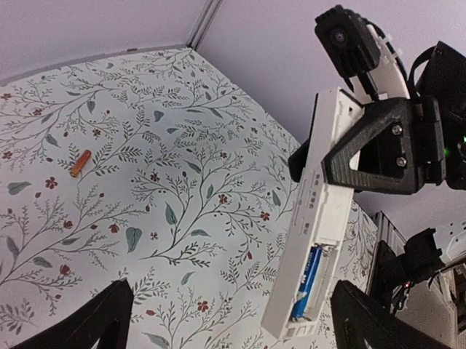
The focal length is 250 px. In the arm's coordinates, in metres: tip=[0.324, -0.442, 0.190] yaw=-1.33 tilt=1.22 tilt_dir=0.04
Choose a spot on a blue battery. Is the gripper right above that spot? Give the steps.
Blue battery: at (298, 310)
Where the gripper would land: (146, 326)
Gap right in the picture: about 0.049 m
Gap up in the picture: about -0.001 m
Picture right, in the arm's axes = (cos(yaw), sin(yaw)) = (cos(-1.33), sin(-1.33)) = (0.238, -0.971)
Picture up, in the arm's axes = (-sin(yaw), cos(yaw)) = (0.971, 0.238)
Move = gap right * picture right + gap up * picture up = 0.049 * (0.238, -0.971) + (-0.001) * (0.971, 0.238) = (0.011, -0.048) m
Goal = tip + move = (0.324, -0.442) + (0.011, -0.048) = (0.335, -0.490) m
Distance to move = sqrt(0.011^2 + (-0.048)^2) = 0.049 m
Lined up (within 0.02 m)? 0.049 >= 0.02, so no
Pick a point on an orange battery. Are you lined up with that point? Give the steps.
Orange battery: at (83, 159)
Where the gripper would land: (146, 326)
Gap right in the picture: about -0.124 m
Gap up in the picture: about 0.179 m
Picture right, in the arm's axes = (cos(yaw), sin(yaw)) = (cos(-1.33), sin(-1.33)) = (0.238, -0.971)
Picture up, in the arm's axes = (-sin(yaw), cos(yaw)) = (0.971, 0.238)
Move = gap right * picture right + gap up * picture up = -0.124 * (0.238, -0.971) + 0.179 * (0.971, 0.238) = (0.144, 0.163) m
Goal = tip + move = (0.324, -0.442) + (0.144, 0.163) = (0.468, -0.279) m
Distance to move = sqrt(0.144^2 + 0.163^2) = 0.217 m
Lined up (within 0.02 m)? 0.217 >= 0.02, so no
